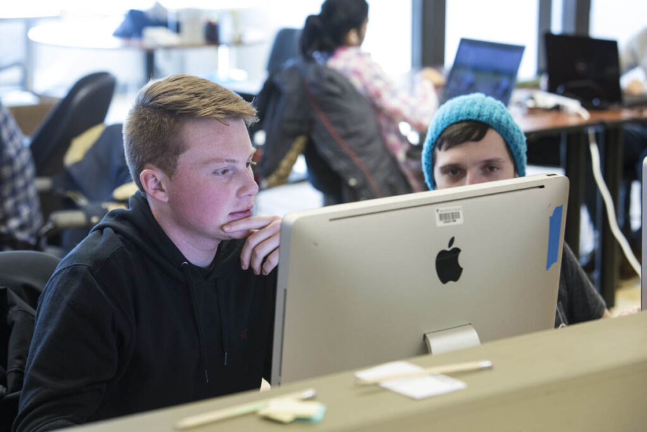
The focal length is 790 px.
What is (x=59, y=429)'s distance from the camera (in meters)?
1.06

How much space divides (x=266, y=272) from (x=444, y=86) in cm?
222

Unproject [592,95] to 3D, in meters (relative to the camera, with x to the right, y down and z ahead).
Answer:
(1.25, -0.56, 3.65)

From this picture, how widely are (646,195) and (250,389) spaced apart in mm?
717

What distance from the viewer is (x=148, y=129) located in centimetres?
129

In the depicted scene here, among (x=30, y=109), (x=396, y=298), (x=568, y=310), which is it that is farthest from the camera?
(x=30, y=109)

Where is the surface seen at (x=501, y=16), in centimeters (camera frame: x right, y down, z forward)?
(118, -133, 523)

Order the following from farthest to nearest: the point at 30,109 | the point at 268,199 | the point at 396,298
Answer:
the point at 268,199
the point at 30,109
the point at 396,298

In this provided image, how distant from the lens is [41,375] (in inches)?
43.3

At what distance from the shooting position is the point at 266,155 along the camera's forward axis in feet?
9.90

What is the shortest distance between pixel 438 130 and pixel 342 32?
1602 millimetres

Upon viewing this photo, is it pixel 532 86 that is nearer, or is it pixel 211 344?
pixel 211 344

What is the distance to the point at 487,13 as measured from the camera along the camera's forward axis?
511cm

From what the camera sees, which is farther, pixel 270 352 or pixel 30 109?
pixel 30 109

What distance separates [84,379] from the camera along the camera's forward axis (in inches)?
44.2

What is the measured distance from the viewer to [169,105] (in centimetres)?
126

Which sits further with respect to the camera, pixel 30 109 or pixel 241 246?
pixel 30 109

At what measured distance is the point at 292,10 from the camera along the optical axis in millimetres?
5262

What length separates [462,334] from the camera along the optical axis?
99 centimetres

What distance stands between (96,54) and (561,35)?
3.54 metres

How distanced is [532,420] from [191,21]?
14.1 feet

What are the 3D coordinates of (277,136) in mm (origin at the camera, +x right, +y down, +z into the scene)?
(-178, -303, 3012)

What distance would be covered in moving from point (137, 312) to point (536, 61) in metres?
4.86
